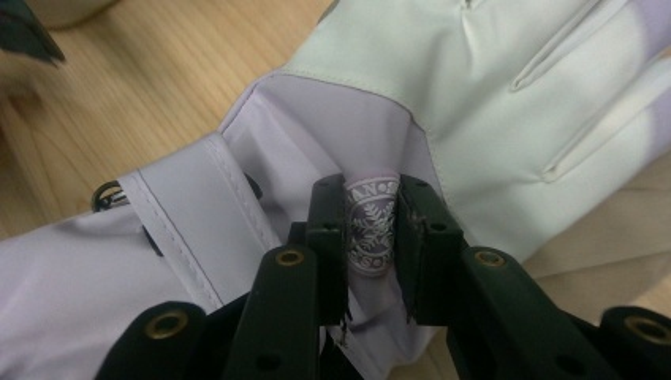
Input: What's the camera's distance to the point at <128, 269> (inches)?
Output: 5 inches
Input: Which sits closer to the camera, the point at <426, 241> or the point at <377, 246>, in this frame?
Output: the point at <426, 241>
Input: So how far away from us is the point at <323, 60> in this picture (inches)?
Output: 5 inches
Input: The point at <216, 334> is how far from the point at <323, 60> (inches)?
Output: 4 inches
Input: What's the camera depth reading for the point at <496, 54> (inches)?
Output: 5 inches
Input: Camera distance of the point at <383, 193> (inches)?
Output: 4 inches
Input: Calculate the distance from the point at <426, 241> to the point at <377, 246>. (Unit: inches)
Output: 1 inch
